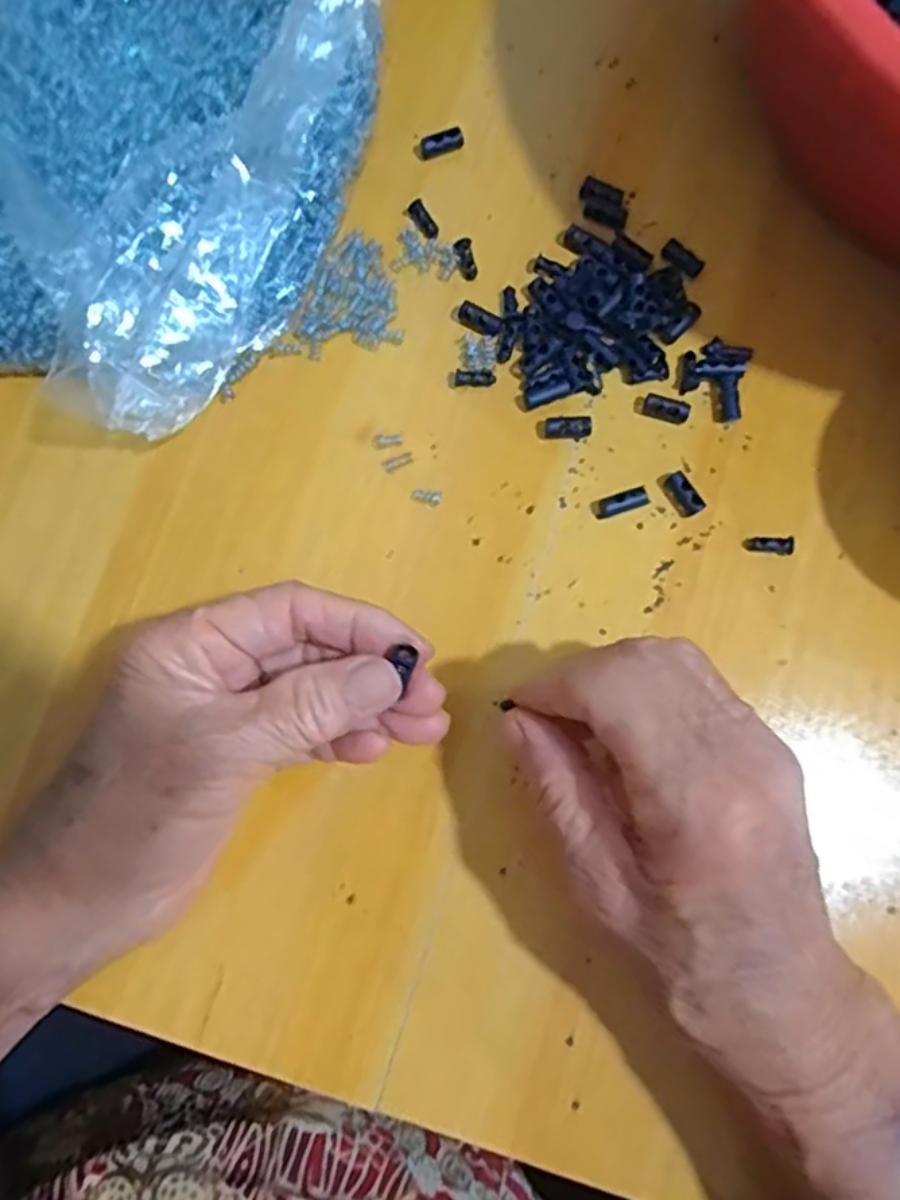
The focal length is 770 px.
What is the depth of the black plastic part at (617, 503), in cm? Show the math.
Edge pixels: (592, 513), (648, 494)
Actual size ≈ 2.3 cm
Apparent size = √((648 - 592)² + (513 - 494)²) = 59 px
Depth = focal length · actual size / apparent size = 770 · 2.3 / 59 = 30.0 cm
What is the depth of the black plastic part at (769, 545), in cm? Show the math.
Edge pixels: (742, 546), (795, 546)
Actual size ≈ 2.1 cm
Apparent size = 795 - 742 = 53 px
Depth = focal length · actual size / apparent size = 770 · 2.1 / 53 = 30.5 cm
